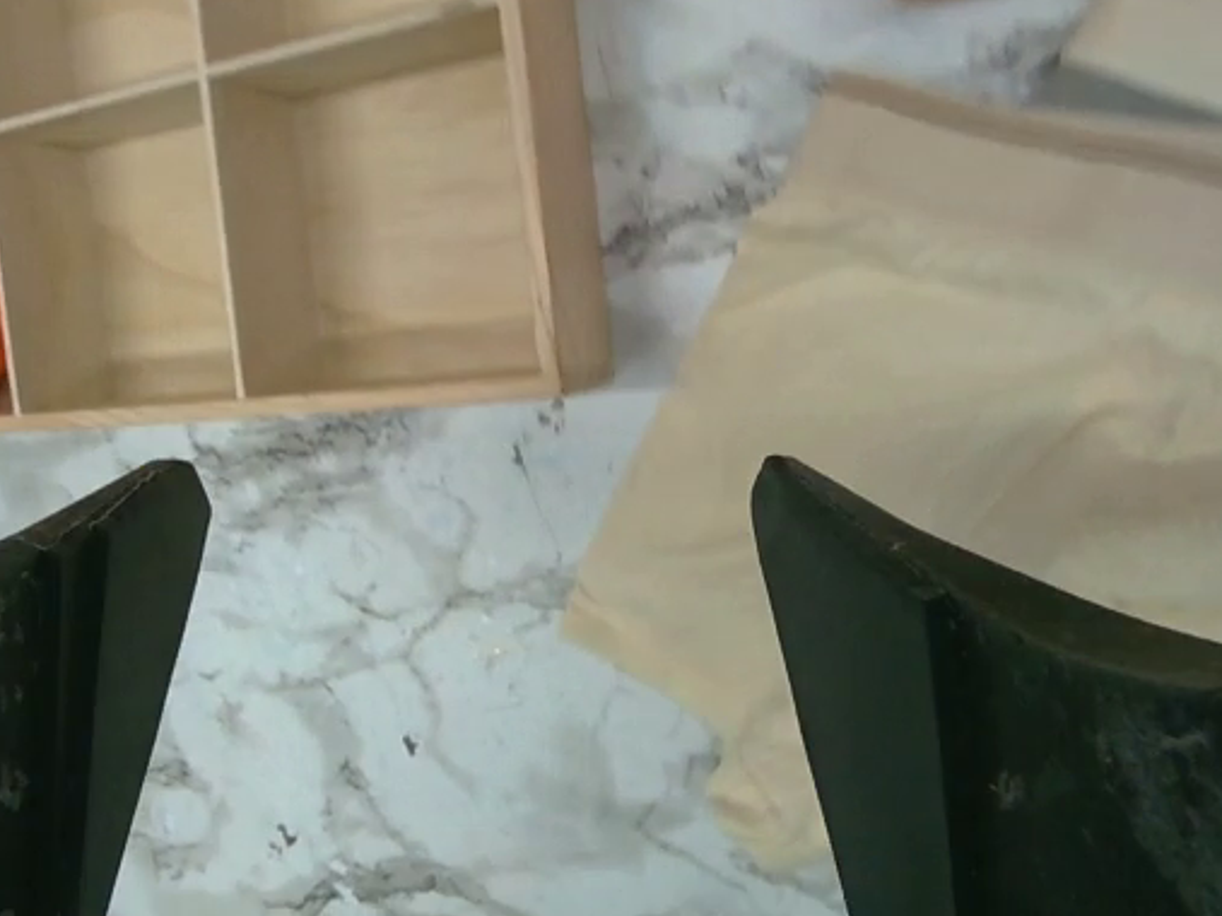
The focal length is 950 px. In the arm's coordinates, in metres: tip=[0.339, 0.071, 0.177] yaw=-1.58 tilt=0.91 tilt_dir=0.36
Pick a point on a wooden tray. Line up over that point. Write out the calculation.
Wooden tray: pixel (268, 10)
Where the gripper would land: (717, 395)
Error right in the image ≈ -0.153 m
Error up in the image ≈ 0.136 m
Image right, in the arm's axes = (cos(yaw), sin(yaw)) = (cos(-1.58), sin(-1.58)) = (-0.009, -1.000)
Image up, in the arm's axes = (-sin(yaw), cos(yaw)) = (1.000, -0.009)
Move = error right × image right + error up × image up = -0.153 × (-0.009, -1.000) + 0.136 × (1.000, -0.009) = (0.137, 0.152) m
Goal = tip + move = (0.339, 0.071) + (0.137, 0.152) = (0.476, 0.223) m
Length of the move = √(0.137² + 0.152²) = 0.205 m
Lined up before the move (within 0.02 m)? 0.205 ≥ 0.02, so no
